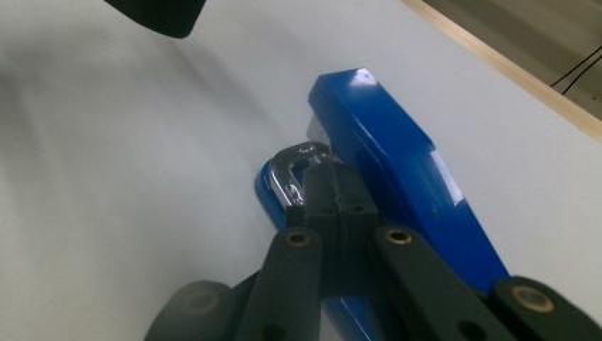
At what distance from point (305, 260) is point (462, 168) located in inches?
6.24

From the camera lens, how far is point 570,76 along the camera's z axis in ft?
3.500

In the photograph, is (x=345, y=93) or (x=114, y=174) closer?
(x=345, y=93)

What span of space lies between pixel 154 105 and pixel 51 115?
0.045m

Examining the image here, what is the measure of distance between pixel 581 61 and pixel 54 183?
1436 millimetres

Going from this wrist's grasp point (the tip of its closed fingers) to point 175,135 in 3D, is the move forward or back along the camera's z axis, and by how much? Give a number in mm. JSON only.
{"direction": "forward", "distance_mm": 40}

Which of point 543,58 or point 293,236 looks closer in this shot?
point 293,236

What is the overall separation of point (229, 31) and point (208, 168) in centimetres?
12.7

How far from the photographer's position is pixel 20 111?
0.142 metres

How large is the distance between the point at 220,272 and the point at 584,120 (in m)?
0.371

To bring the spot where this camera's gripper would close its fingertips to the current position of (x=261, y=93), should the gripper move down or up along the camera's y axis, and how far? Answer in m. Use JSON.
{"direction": "up", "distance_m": 0.053}

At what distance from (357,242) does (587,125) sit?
0.351 meters

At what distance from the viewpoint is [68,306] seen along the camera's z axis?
99mm

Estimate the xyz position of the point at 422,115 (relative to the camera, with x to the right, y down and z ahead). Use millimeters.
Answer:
(83, -37, 210)

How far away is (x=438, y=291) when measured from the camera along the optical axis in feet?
0.167

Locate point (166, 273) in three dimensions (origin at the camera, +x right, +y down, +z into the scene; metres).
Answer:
(-0.049, 0.038, 0.112)

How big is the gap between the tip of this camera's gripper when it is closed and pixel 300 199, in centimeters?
1.4

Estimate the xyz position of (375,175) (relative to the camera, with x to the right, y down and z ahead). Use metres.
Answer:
(0.021, 0.002, 0.085)

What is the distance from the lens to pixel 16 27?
0.177 metres

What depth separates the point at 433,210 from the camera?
89 mm

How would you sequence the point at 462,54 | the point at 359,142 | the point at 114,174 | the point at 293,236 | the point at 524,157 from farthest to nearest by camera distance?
the point at 462,54 → the point at 524,157 → the point at 114,174 → the point at 359,142 → the point at 293,236

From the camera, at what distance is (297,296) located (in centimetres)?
5.1

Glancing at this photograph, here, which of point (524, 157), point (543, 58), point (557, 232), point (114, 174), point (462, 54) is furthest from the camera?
point (543, 58)

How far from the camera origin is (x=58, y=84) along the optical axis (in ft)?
0.516

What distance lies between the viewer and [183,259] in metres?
0.117

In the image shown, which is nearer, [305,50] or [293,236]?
[293,236]

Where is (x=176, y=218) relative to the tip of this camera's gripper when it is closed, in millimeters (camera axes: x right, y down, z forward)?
(-60, 13, 14)
